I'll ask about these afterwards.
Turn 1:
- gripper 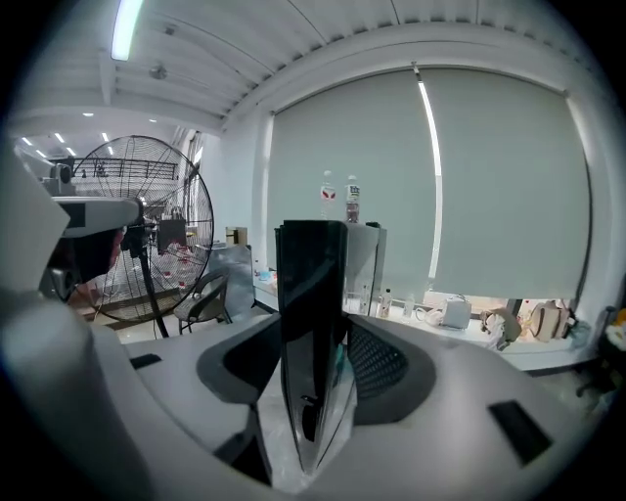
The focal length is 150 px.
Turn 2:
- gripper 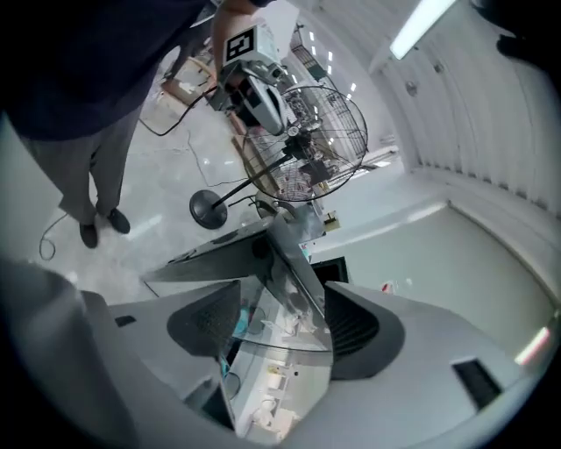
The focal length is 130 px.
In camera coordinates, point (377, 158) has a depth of 16.8 feet.
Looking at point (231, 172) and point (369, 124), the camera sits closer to point (231, 172).
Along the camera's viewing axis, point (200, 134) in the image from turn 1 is 12.4 feet out.
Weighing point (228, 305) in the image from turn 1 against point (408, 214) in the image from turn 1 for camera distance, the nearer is point (408, 214) in the image from turn 1.
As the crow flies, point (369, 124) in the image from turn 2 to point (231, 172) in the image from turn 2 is 23.3 feet.
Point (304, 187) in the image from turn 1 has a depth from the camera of 4.8 feet.
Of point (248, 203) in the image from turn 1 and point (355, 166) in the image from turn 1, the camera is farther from point (248, 203) in the image from turn 1.
